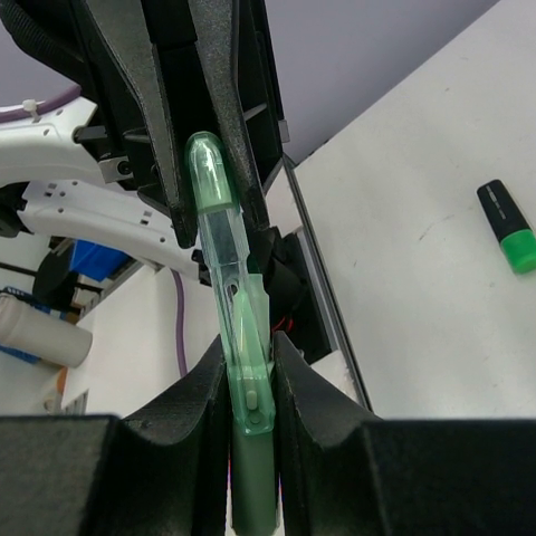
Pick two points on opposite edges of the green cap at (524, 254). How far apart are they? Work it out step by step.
True size ≈ 3.4 cm
Endpoints: (513, 234), (532, 269)
Size in pixels = √((532 − 513)² + (269 − 234)²) = 40 px
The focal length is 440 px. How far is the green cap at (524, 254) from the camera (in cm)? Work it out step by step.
Distance from the camera = focal length × true size / size in pixels = 440 × 3.4 / 40 = 37.4 cm
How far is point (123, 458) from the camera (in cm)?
3.6
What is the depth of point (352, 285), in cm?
50.2
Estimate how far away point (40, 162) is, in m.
0.354
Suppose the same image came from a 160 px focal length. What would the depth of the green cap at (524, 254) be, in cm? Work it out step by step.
Distance from the camera = focal length × true size / size in pixels = 160 × 3.4 / 40 = 13.6 cm
